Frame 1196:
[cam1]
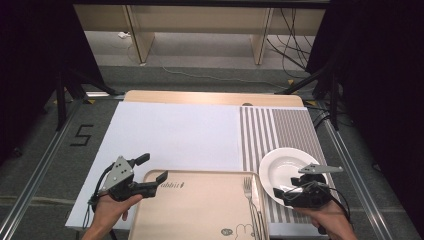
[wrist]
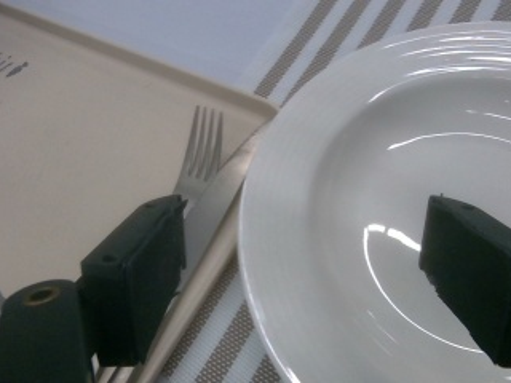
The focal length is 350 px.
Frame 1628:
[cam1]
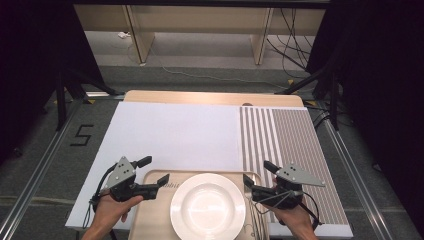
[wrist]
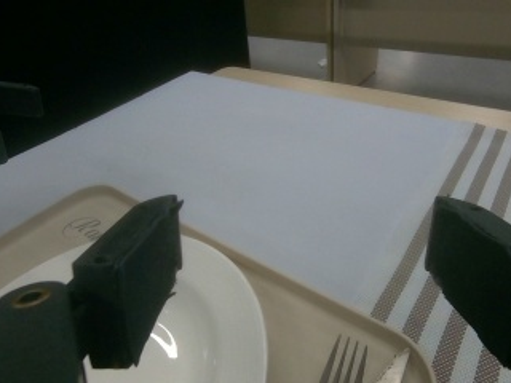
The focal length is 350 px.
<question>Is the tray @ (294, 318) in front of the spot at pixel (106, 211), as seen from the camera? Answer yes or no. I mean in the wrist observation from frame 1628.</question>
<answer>Yes</answer>
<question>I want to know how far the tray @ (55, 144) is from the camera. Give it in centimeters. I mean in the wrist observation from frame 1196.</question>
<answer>The tray @ (55, 144) is at a depth of 24.7 cm.</answer>
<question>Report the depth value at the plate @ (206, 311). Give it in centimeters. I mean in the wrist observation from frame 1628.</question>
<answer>The scene depth at the plate @ (206, 311) is 25.3 cm.</answer>
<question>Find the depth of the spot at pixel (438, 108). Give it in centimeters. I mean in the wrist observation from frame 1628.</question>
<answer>Relative to the camera, the spot at pixel (438, 108) sits at a depth of 46.8 cm.</answer>
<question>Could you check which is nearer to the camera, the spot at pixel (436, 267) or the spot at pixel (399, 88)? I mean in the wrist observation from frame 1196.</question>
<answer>Looking at the spot at pixel (436, 267) and the spot at pixel (399, 88), the camera sits closer to the spot at pixel (436, 267).</answer>
